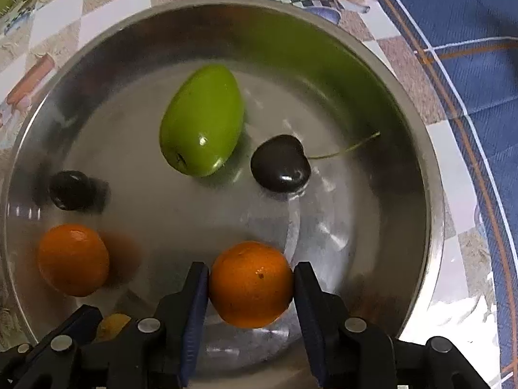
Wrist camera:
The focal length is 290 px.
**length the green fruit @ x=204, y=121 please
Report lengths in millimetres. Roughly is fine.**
53

